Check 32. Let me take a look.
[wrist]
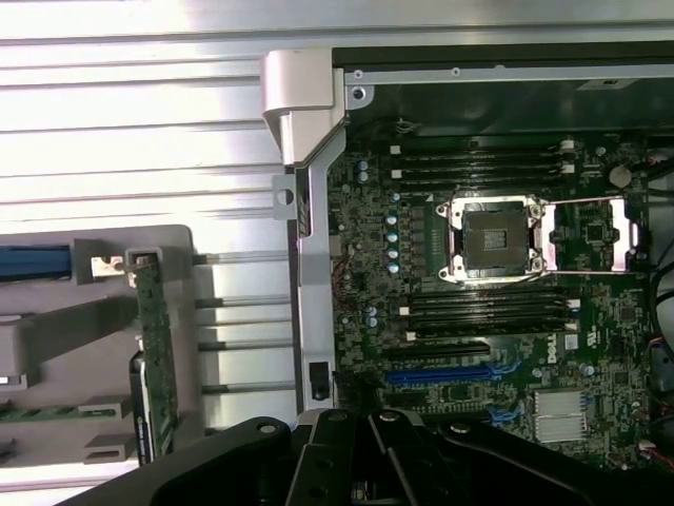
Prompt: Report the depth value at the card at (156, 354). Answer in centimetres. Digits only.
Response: 31.0

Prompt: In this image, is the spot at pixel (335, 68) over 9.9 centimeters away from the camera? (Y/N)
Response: Y

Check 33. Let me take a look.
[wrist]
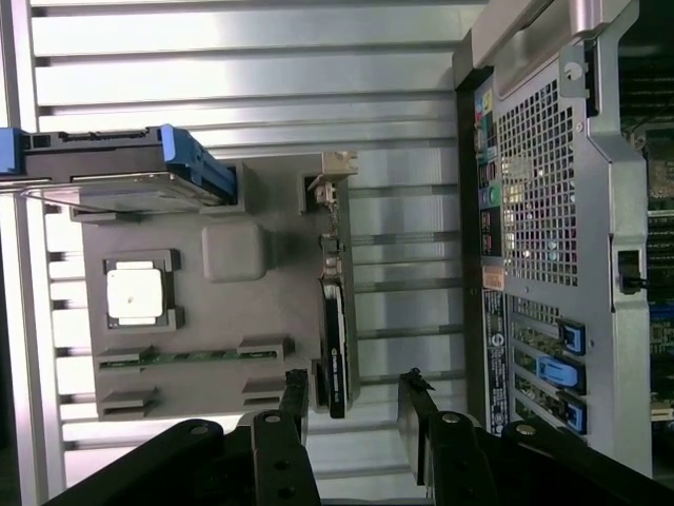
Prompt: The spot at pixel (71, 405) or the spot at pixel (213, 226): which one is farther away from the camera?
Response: spot at pixel (71, 405)

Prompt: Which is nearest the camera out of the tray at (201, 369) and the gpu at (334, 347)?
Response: gpu

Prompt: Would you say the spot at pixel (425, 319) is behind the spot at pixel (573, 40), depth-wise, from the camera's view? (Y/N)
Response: Y

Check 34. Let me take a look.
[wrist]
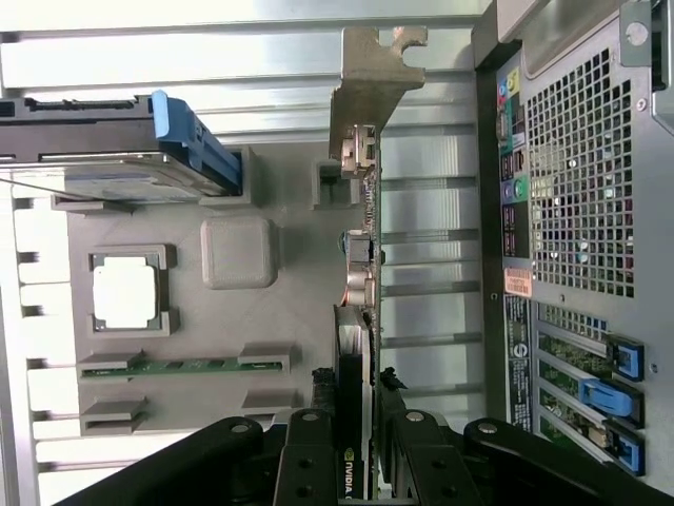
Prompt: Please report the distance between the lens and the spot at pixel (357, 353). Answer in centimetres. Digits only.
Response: 13.4

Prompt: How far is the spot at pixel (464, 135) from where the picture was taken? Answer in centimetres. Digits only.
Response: 31.2

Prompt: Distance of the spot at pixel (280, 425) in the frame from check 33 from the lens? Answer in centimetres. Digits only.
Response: 9.7

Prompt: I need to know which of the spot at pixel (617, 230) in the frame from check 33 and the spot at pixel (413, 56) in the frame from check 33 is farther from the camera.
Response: spot at pixel (413, 56) in the frame from check 33

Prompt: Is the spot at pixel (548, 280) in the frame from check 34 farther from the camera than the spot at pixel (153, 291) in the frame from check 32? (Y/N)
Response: N

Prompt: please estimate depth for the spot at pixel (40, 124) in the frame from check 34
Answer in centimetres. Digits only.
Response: 15.0

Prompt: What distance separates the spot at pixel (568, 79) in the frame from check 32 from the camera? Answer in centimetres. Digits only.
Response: 21.2

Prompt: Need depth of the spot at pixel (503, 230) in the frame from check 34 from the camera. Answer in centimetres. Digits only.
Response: 29.6

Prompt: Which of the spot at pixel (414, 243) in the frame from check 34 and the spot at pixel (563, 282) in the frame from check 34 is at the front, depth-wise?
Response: spot at pixel (563, 282) in the frame from check 34

